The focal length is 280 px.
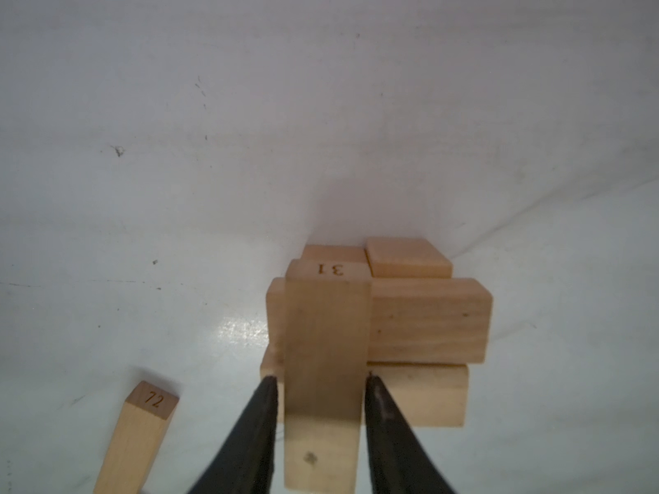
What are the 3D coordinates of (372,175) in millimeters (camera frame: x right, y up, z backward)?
(19, 31, -125)

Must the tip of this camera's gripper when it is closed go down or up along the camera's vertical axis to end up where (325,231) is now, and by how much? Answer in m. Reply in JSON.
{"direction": "up", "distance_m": 0.054}

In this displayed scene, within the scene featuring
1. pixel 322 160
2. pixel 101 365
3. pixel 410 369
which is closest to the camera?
pixel 410 369

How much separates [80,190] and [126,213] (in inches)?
0.96

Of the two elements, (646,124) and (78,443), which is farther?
(78,443)

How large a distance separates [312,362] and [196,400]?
0.12 meters

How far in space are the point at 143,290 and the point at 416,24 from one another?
0.571 ft

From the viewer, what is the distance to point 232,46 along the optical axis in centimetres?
11.2

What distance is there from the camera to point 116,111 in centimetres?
12.0

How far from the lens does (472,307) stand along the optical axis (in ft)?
0.30

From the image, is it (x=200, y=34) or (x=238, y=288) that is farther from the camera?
(x=238, y=288)

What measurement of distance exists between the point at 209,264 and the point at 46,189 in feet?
0.28

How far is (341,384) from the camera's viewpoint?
8.4 cm

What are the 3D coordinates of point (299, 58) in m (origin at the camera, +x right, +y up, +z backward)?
(-0.013, 0.074, -0.112)

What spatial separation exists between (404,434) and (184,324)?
0.13m

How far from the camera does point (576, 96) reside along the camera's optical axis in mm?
114

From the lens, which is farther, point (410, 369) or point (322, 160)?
point (322, 160)

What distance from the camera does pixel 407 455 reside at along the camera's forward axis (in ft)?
0.21

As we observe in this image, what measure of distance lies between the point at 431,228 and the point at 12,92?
20.3 centimetres

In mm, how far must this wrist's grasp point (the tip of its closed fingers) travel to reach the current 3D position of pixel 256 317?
62

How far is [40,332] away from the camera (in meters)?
0.15

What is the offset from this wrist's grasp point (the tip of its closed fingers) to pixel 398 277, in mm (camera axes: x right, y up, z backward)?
(30, 36, -9)

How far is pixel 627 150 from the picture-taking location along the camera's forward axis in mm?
119

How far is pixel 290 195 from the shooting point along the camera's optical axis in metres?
0.13

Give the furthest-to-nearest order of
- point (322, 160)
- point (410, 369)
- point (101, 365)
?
1. point (101, 365)
2. point (322, 160)
3. point (410, 369)

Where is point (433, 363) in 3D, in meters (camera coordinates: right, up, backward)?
(0.037, -0.039, -0.102)

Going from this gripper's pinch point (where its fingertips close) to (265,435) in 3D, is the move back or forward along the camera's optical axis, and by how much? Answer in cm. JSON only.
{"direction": "back", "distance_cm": 2.1}
